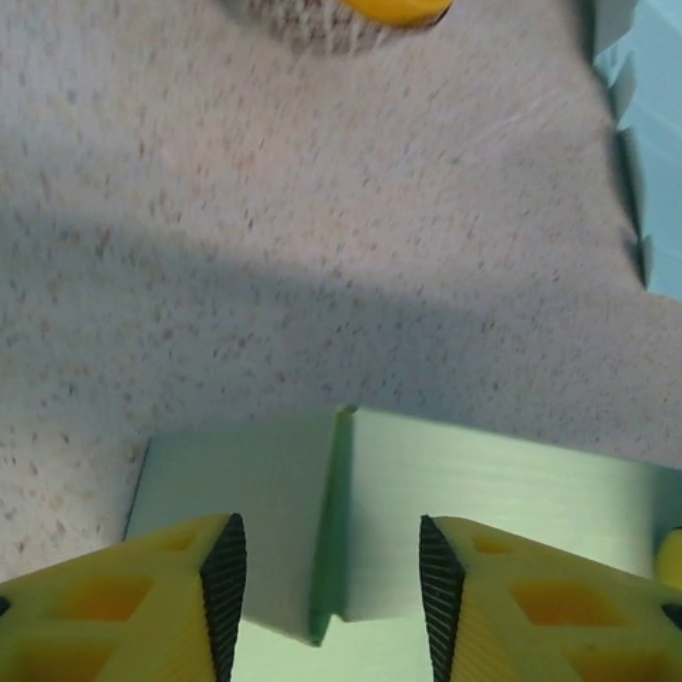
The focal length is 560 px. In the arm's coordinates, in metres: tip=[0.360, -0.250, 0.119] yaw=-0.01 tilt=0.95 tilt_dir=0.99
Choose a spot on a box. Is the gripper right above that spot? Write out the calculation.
Box: at (496, 483)
Going straight down, the gripper lands at: (279, 537)
Offset right in the image ≈ 0.052 m
Offset up in the image ≈ 0.011 m
Image right, in the arm's axes = (cos(yaw), sin(yaw)) = (cos(-0.01), sin(-0.01)) = (1.000, -0.010)
Image up, in the arm's axes = (-sin(yaw), cos(yaw)) = (0.010, 1.000)
Move = offset right × image right + offset up × image up = 0.052 × (1.000, -0.010) + 0.011 × (0.010, 1.000) = (0.052, 0.010) m
Goal = tip + move = (0.360, -0.250) + (0.052, 0.010) = (0.412, -0.240) m
Length of the move = √(0.052² + 0.010²) = 0.053 m
Lined up (within 0.02 m)? 0.053 ≥ 0.02, so no
